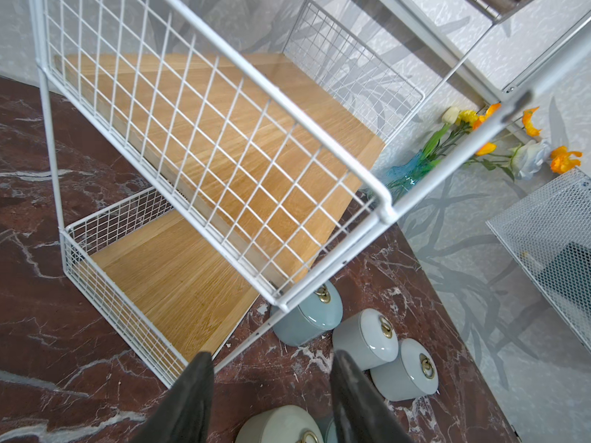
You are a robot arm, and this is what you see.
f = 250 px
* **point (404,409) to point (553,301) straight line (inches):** 14.4
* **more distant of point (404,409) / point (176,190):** point (404,409)
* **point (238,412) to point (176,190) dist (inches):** 11.4
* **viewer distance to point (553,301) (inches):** 21.3
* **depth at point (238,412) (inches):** 11.9
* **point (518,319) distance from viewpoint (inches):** 26.6
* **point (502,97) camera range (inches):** 27.9
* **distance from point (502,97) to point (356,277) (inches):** 23.4
